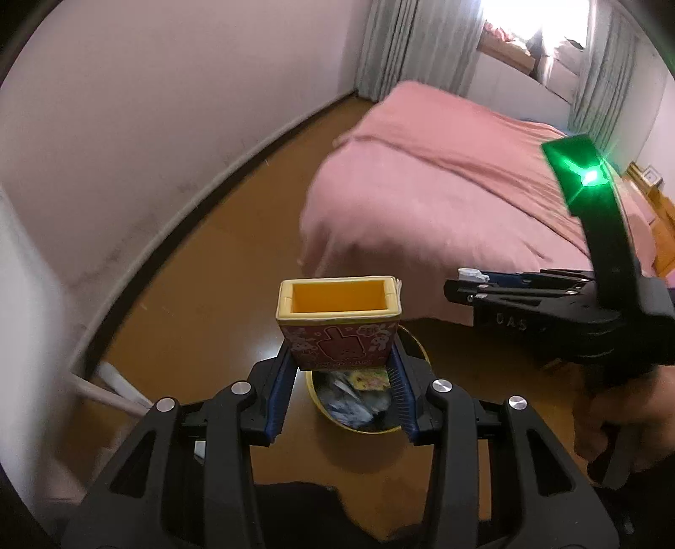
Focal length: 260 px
[INFO] Euclidean the pink cover seen at (443,182)–the point at (294,101): 119 centimeters.
[INFO] lens-to-point at (456,381) distance: 71 centimeters.
[INFO] the point at (456,311) or the point at (406,273) nearer camera: The point at (406,273).
[INFO] pale wall pixel: (148,106)
[INFO] the pink carton seen at (338,325) distance from the point at (308,232): 39 centimeters.
